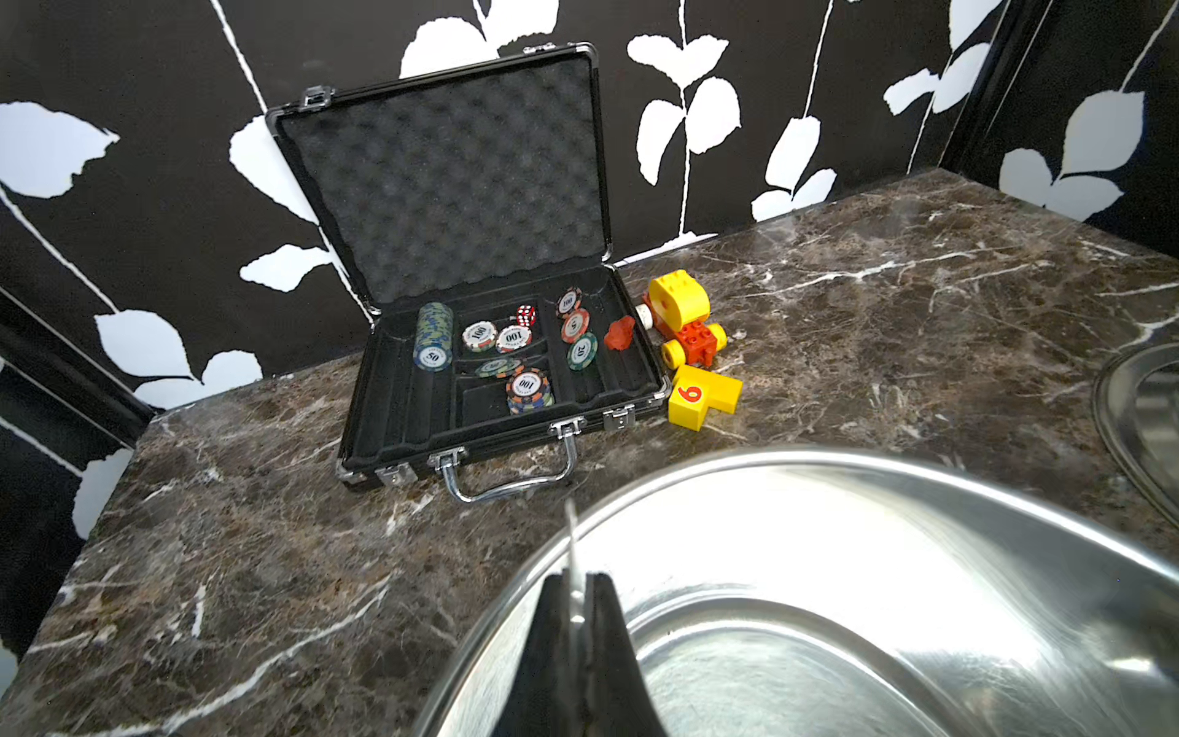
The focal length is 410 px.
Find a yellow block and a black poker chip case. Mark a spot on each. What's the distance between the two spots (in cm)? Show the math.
Yellow block: pixel (702, 390), depth ≈ 36.3 cm
Black poker chip case: pixel (448, 170), depth ≈ 41.7 cm
Gap across the image ≈ 31.4 cm
Depth gap = 41.7 - 36.3 = 5.4 cm
Straight-line distance = √(gap across the image² + depth gap²) = √(31.4² + 5.4²) = 31.9 cm
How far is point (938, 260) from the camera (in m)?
0.481
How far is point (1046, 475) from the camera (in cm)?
30.1
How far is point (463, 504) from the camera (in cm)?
35.0
